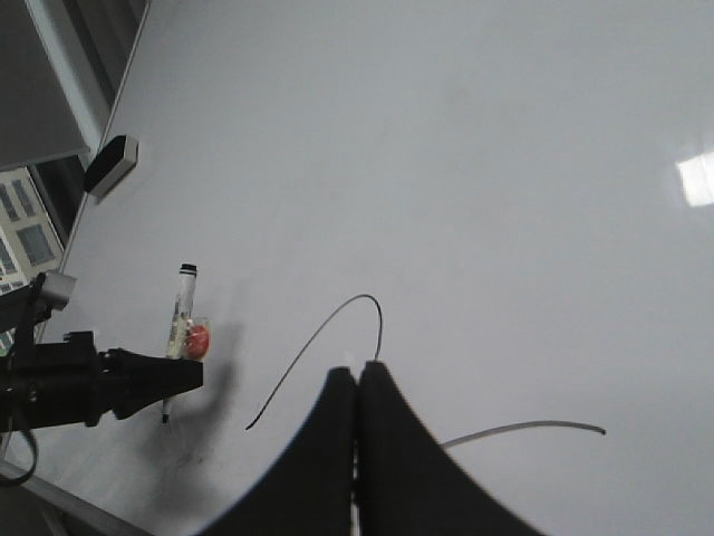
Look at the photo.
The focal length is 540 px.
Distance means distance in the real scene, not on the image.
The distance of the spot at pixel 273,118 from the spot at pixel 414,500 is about 54.6 centimetres.
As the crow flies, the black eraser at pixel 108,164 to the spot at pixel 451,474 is 76.3 centimetres.
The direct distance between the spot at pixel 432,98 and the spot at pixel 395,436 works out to 39.1 centimetres.
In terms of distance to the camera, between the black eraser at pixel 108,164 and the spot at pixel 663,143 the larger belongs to the black eraser at pixel 108,164.
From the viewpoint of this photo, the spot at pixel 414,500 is 6.8 centimetres away.
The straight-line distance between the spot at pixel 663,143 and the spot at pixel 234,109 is 46.1 centimetres.
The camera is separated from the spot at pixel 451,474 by 7.4 centimetres.
